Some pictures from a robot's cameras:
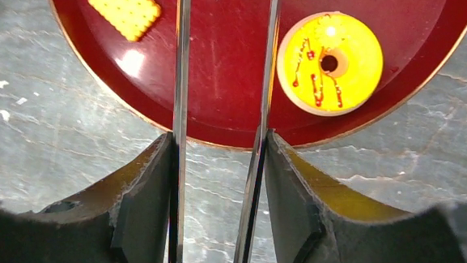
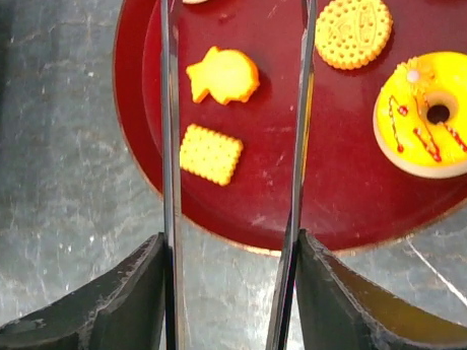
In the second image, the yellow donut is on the right.
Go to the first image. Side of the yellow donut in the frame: right.
